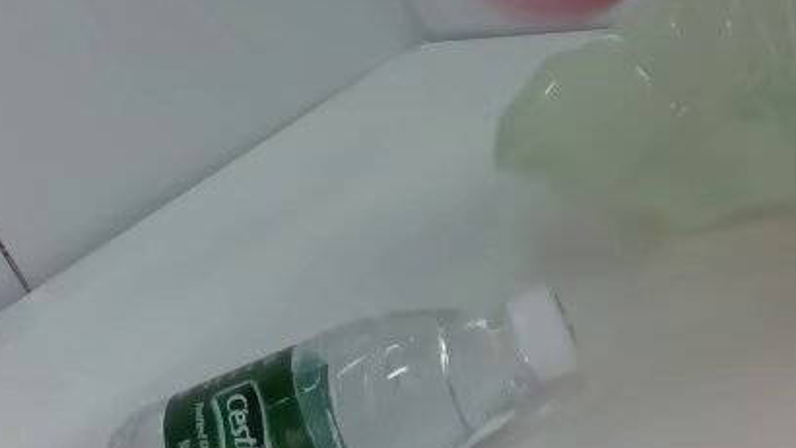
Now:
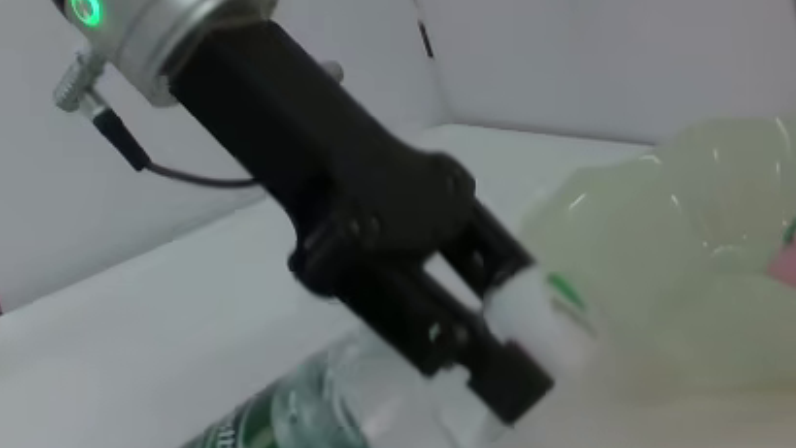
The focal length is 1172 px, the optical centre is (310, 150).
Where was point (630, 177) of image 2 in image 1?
[595, 56]
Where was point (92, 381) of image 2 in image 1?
[127, 331]
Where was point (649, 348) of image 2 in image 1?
[631, 202]
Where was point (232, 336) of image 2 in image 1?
[250, 268]
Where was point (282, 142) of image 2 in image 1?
moved
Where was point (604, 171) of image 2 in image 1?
[571, 54]
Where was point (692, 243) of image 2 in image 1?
[660, 107]
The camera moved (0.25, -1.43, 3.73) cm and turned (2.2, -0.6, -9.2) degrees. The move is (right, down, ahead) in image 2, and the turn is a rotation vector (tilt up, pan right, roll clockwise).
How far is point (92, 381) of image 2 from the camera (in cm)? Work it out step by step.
In image 1: (127, 331)
Lens distortion: small
With the camera's turn undone = (127, 331) rotated by (-2.2, 0.6, 9.2) degrees = (108, 346)
Parallax in y = 346 - 381 = -35 px
Pixels from centre = 346 - 150 = 196 px
Depth = (focal length × move down - pixels from centre × move ahead) / parallax = (1172 × (-1.43) - 196 × 3.73) / (-35) = (-1675.96 - 731.08) / (-35) = -2407.04 / (-35) = 68.8 cm
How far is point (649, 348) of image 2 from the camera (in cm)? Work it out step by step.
In image 1: (631, 202)
Lens distortion: small
With the camera's turn undone = (631, 202) rotated by (-2.2, 0.6, 9.2) degrees = (629, 299)
Parallax in y = 299 - 348 = -49 px
Pixels from centre = 299 - 150 = 149 px
Depth = (focal length × move down - pixels from centre × move ahead) / parallax = (1172 × (-1.43) - 149 × 3.73) / (-49) = (-1675.96 - 555.77) / (-49) = -2231.73 / (-49) = 45.5 cm
